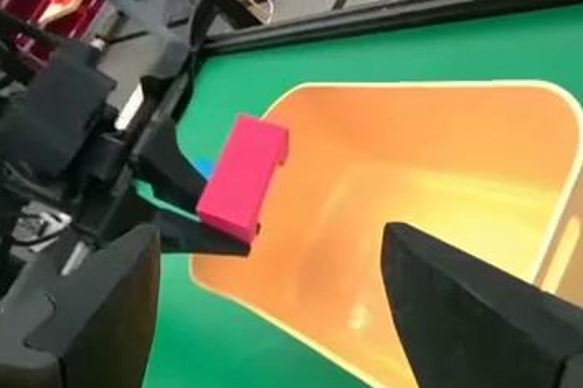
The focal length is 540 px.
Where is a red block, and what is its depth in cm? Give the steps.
Pixel: (256, 144)
Edge pixels: (222, 230), (264, 123)
Span in the image = sqrt((264 - 222)^2 + (230 - 123)^2) = 115 px
Physical span ≈ 6.3 cm
Distance from the camera = focal length * physical span / span in the image = 540 * 6.3 / 115 = 29.6 cm
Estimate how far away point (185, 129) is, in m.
0.63
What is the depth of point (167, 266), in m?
0.50
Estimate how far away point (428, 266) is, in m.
0.09
